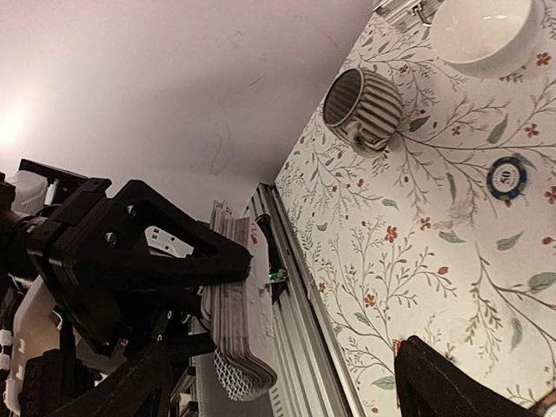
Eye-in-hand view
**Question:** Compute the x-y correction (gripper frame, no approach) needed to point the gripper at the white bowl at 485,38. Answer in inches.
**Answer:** right: 8.5 and up: 6.0

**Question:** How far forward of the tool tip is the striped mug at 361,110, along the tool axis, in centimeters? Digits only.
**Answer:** 26.4

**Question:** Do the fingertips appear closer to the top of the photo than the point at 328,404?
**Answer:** yes

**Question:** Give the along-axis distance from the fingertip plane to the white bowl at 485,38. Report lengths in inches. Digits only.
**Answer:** 8.4

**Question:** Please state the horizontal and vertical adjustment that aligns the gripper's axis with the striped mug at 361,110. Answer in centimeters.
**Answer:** right: 9.1 and up: 5.3

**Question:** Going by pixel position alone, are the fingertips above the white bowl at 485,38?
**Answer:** no

